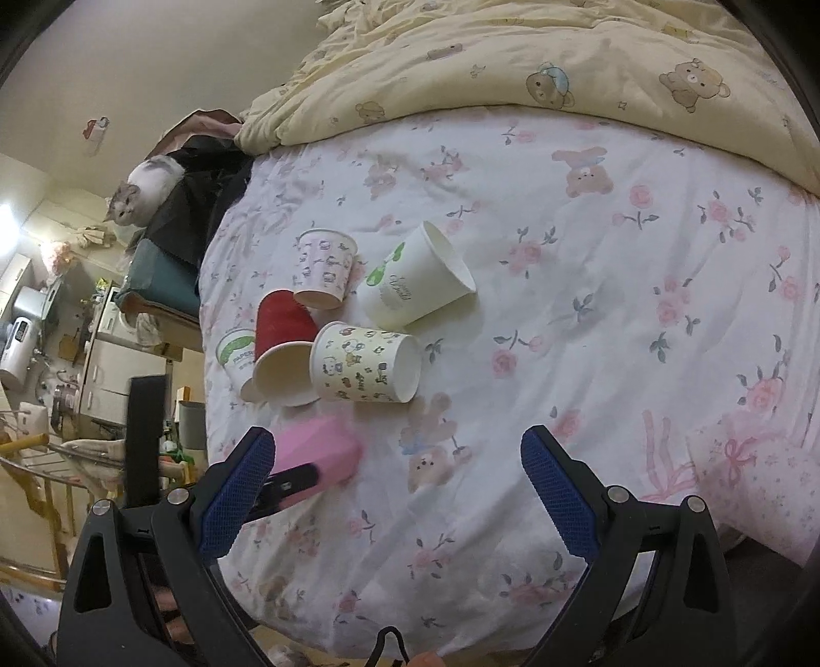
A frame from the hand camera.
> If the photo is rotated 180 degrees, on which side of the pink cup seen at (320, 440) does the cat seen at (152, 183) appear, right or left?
right
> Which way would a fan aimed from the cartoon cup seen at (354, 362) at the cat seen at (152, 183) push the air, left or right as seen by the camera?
left
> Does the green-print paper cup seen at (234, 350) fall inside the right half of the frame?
no
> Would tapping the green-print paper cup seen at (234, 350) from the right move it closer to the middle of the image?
no
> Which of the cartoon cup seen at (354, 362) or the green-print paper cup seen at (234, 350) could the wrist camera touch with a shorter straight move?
the cartoon cup
